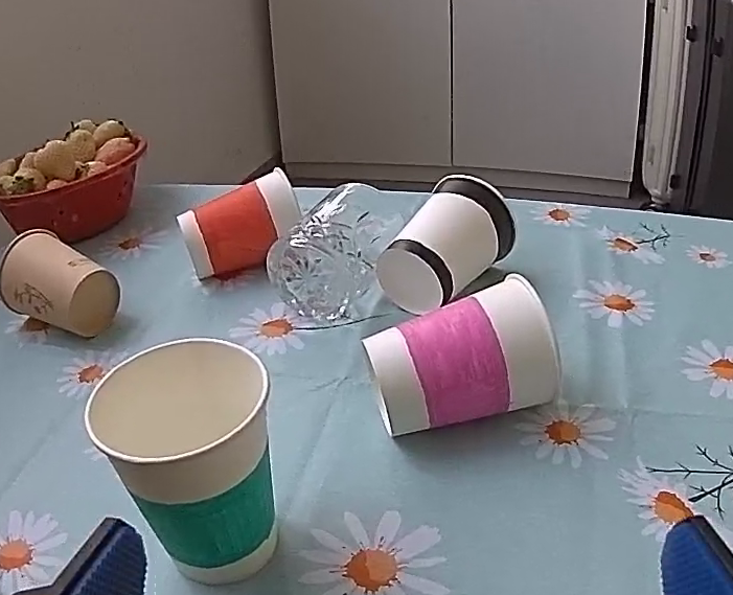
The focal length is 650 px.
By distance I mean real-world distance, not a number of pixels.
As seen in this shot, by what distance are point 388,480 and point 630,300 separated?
244 millimetres

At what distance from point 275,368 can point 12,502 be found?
0.19 meters

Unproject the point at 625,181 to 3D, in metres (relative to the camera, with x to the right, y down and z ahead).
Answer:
(0.714, -0.332, 1.664)

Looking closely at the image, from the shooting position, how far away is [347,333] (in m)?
0.44

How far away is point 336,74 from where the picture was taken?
1.73 m

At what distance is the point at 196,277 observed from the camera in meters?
0.52

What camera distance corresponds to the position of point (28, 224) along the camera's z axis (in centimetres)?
56.8

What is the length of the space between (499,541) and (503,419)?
8.7cm

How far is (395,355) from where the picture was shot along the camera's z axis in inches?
12.66

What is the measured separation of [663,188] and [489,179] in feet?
1.64

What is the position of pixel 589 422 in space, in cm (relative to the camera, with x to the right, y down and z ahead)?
(12.6, 7.0, 34.3)

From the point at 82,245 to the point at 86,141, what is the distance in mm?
113

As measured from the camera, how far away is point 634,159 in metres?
1.63

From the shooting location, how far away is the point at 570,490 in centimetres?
30.2

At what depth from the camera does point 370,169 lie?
6.094ft

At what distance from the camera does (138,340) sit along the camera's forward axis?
0.45 m

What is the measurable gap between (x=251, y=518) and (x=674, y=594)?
193 mm

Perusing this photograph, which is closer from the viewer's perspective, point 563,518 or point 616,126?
point 563,518

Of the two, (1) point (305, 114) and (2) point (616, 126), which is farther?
(1) point (305, 114)

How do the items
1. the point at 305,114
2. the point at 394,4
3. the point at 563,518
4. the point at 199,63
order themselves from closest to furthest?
the point at 563,518 < the point at 199,63 < the point at 394,4 < the point at 305,114

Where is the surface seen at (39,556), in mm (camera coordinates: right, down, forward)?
(-170, 128, 279)

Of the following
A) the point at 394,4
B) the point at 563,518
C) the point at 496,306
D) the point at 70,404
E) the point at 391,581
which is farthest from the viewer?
the point at 394,4

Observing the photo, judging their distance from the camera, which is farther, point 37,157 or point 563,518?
point 37,157
